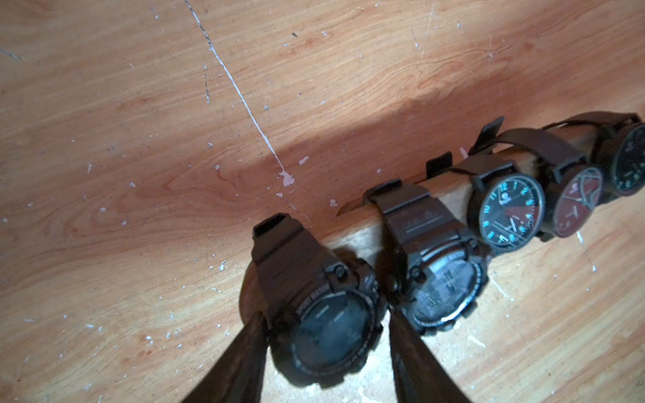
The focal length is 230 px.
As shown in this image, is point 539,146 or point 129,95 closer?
point 539,146

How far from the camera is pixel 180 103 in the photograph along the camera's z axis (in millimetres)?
184

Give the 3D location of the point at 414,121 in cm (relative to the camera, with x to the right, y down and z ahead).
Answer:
(8.2, -6.4, 21.1)

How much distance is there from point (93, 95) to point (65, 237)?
0.103 metres

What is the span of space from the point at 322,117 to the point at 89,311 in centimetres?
22.9

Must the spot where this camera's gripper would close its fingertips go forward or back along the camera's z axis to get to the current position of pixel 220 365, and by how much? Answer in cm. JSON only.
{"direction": "back", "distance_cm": 2.9}

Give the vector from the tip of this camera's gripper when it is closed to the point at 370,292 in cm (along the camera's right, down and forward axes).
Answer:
(1.7, -1.5, -0.6)

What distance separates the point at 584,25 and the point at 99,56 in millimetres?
469

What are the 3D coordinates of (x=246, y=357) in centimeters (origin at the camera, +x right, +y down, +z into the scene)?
(-2.6, 5.0, 7.3)

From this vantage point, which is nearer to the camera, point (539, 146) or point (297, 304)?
point (297, 304)

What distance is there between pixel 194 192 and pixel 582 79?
15.72 inches

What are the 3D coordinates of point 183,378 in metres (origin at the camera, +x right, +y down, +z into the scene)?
(-0.110, 0.133, 0.174)

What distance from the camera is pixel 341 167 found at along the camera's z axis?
0.654 feet

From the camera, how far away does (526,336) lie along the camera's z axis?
0.704 ft

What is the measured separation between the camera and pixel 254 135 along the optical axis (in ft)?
0.626

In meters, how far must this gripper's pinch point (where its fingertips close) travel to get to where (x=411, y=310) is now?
0.038

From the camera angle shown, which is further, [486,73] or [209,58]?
[486,73]

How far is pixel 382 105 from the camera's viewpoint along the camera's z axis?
0.207 metres

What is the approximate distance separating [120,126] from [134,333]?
150 millimetres

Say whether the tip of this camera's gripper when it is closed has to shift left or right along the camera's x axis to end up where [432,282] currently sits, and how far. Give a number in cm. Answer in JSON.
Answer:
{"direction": "right", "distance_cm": 4.6}

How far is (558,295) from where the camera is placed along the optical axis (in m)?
0.222

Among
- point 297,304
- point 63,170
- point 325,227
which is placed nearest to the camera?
point 297,304

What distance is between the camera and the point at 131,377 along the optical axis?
169mm

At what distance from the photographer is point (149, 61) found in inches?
7.20

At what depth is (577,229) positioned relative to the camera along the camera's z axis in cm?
13.1

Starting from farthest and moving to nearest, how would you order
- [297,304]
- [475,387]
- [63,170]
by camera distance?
[475,387], [63,170], [297,304]

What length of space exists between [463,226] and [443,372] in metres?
0.056
